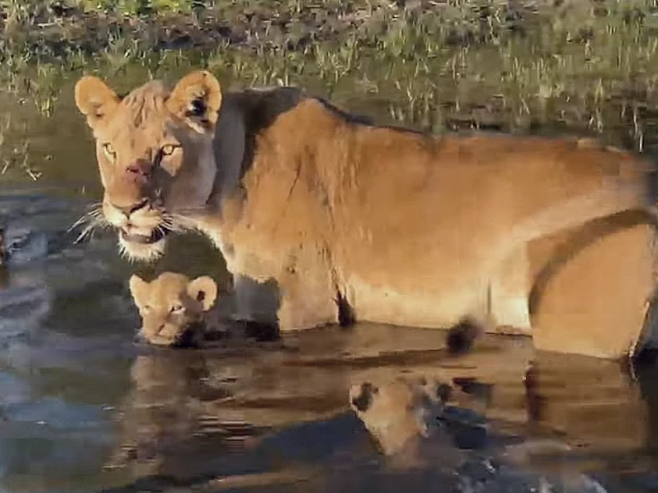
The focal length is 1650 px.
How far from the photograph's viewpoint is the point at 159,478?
6.06 meters

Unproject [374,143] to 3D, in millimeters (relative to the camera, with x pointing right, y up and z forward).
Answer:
(220, 502, 8031)

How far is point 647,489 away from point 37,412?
102 inches

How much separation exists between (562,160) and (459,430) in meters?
1.58

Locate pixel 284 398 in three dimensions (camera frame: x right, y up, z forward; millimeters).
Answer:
(-190, -650, 7078)

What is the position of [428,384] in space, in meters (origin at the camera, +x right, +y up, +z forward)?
(0.40, -0.55, 6.59)

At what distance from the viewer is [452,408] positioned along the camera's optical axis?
22.2 ft

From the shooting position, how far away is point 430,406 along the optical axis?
253 inches

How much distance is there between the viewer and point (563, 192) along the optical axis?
730cm

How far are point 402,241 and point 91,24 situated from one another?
12.9 meters

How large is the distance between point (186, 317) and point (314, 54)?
10471 millimetres

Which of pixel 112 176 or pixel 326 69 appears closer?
pixel 112 176

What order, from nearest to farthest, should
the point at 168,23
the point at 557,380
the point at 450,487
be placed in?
the point at 450,487 → the point at 557,380 → the point at 168,23

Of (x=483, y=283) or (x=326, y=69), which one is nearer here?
(x=483, y=283)

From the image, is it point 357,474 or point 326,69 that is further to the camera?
point 326,69

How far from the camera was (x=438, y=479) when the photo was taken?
5.93m

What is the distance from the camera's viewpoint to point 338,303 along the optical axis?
25.9 ft

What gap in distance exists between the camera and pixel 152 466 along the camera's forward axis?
20.3 ft

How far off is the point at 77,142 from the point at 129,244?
5923 millimetres

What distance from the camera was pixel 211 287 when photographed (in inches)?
314

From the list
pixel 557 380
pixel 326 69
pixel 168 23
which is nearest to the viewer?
pixel 557 380

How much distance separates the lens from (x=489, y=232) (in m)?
7.45

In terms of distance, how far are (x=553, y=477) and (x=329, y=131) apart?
8.82ft
